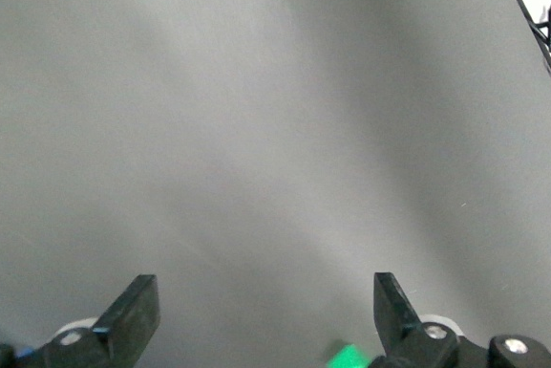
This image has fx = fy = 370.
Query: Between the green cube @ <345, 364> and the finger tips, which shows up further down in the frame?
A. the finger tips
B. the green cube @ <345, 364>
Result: B
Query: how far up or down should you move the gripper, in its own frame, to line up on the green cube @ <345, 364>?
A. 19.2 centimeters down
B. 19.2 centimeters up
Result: A
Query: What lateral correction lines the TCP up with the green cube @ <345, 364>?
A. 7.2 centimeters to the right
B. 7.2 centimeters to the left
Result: A
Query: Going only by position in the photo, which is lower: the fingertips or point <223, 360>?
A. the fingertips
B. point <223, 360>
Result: B
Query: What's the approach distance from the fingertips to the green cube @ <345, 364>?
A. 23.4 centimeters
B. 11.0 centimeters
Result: A
